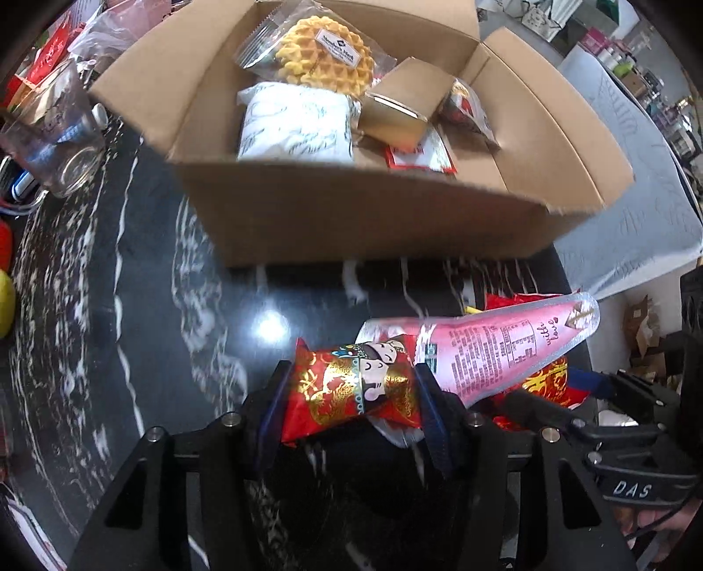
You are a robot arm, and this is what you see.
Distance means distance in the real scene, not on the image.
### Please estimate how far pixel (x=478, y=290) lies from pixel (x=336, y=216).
approximately 0.120 m

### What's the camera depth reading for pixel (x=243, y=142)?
approximately 0.120 m

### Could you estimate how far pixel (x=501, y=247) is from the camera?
approximately 0.155 m

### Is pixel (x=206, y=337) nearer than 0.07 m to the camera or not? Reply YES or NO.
NO

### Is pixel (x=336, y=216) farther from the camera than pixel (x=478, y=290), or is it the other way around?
pixel (x=478, y=290)

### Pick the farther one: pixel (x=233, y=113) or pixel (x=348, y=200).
pixel (x=233, y=113)

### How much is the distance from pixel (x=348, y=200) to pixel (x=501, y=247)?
approximately 0.120 m

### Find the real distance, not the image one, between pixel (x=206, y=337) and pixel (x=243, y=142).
approximately 0.106 m

